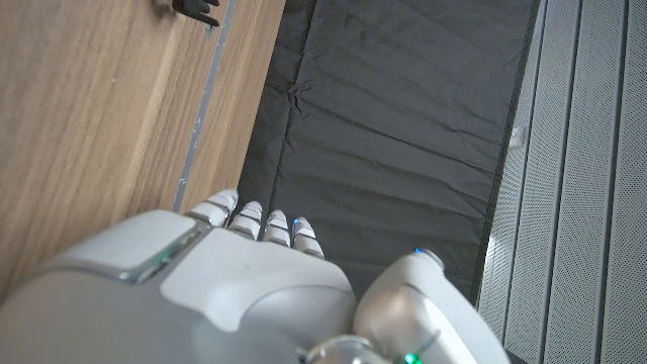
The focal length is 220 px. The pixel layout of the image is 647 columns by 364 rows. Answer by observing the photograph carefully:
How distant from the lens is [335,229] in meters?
0.65

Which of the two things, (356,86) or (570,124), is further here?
(570,124)

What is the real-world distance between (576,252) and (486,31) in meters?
1.10

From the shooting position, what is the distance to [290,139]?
2.009ft

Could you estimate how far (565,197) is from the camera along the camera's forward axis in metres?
1.21

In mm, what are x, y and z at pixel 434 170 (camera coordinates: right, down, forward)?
(380, -52, 740)

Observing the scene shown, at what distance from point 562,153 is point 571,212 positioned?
1.061 feet

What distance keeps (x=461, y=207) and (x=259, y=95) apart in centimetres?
72.2

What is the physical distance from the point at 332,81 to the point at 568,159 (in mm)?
1464

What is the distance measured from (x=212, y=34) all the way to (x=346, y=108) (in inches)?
18.84

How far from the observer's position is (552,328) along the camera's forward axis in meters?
1.13

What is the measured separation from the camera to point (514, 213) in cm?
144.3

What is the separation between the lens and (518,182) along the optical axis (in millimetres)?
1467

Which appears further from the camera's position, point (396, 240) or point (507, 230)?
point (507, 230)

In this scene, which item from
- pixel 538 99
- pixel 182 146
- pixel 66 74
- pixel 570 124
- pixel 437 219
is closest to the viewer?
pixel 66 74

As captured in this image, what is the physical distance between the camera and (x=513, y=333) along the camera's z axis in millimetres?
1290

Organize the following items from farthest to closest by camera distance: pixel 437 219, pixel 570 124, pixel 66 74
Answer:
1. pixel 570 124
2. pixel 437 219
3. pixel 66 74

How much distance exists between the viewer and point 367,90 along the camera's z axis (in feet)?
2.26

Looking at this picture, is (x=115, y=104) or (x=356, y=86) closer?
(x=115, y=104)

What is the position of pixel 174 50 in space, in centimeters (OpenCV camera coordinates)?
(-11.4, -10.0, 17.7)

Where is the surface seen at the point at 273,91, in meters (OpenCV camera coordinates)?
(-0.123, -0.239, 0.603)

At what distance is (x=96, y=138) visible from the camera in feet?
0.42
